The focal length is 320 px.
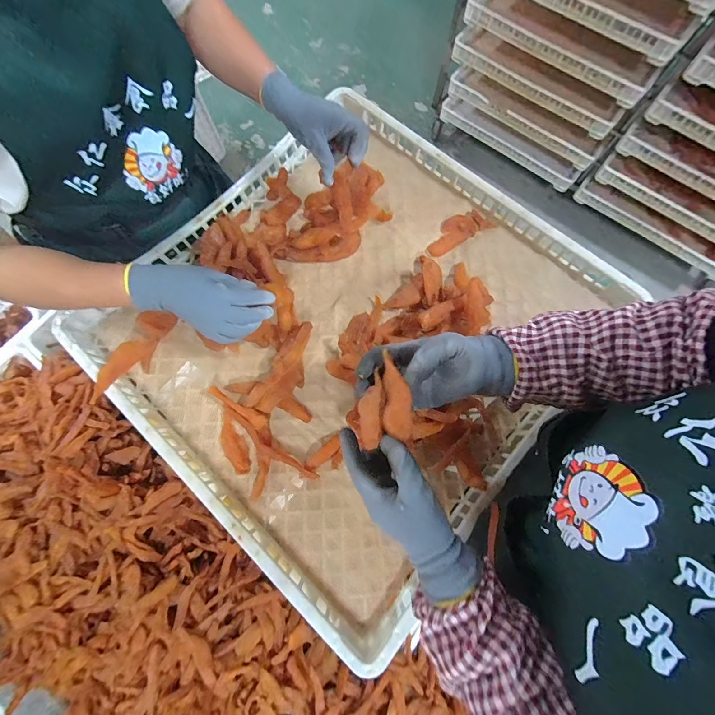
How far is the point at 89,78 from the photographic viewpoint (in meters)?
0.331

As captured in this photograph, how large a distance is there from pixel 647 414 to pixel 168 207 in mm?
677

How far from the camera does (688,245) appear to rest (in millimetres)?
1055

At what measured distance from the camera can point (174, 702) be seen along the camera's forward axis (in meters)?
0.745

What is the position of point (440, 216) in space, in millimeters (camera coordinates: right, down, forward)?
(151, -258, 589)

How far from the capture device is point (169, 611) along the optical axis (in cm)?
78.7

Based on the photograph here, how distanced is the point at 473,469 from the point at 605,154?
120.3 cm

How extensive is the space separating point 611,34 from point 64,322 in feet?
4.341

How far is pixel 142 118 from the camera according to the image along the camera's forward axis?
0.398m

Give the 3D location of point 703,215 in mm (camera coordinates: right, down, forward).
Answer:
(1014, -415, 945)

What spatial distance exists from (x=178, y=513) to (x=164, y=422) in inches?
21.07

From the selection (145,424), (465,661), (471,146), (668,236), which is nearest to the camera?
(465,661)

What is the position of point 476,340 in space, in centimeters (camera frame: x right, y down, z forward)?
(13.1, -1.9, 35.4)

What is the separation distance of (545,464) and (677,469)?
0.147 metres

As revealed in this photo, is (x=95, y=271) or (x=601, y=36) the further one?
(x=601, y=36)

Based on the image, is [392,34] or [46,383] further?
[392,34]

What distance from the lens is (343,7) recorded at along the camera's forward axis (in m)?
1.410

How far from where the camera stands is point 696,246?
3.438 feet

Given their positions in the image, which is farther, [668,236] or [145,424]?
[668,236]

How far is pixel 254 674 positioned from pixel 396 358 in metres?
0.897

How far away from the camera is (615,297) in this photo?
0.519 meters

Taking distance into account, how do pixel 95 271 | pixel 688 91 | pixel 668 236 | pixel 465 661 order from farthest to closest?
pixel 668 236 > pixel 688 91 > pixel 95 271 > pixel 465 661

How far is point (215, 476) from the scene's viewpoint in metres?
0.468
